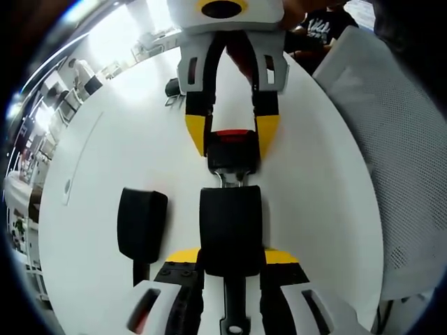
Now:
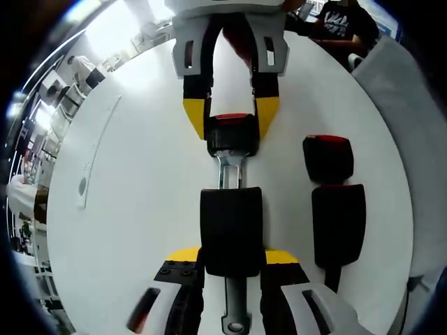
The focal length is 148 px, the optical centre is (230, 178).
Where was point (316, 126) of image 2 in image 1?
hidden
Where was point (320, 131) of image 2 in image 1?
hidden
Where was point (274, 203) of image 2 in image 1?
[175, 205]
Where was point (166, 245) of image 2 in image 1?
[108, 232]
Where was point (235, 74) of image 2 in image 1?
hidden
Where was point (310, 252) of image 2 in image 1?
hidden
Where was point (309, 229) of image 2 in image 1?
hidden
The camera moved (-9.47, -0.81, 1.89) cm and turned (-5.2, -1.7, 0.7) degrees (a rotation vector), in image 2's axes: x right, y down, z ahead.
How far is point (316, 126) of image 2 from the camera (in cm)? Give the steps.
In image 1: hidden, so can't triangulate
Depth ≈ 15.2 cm
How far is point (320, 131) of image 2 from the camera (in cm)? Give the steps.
In image 1: hidden, so can't triangulate
Depth ≈ 15.0 cm
